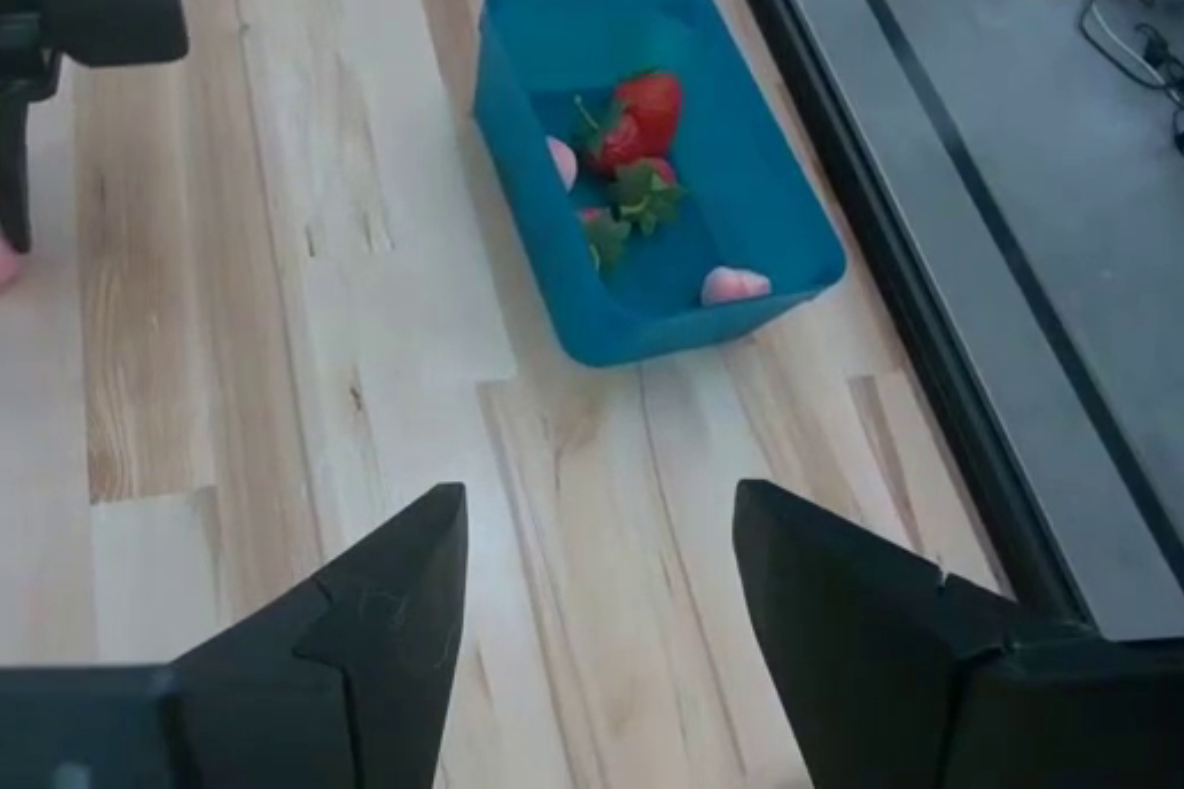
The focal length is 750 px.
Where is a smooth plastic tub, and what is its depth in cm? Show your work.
Pixel: (572, 30)
Opposite edges: (508, 199), (766, 102)
Apparent size = √((766 − 508)² + (199 − 102)²) = 276 px
Real size ≈ 13.4 cm
Depth = focal length × real size ÷ apparent size = 750 × 13.4 ÷ 276 = 36.4 cm
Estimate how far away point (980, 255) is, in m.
1.743
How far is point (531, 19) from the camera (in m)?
0.367
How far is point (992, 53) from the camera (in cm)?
210.2
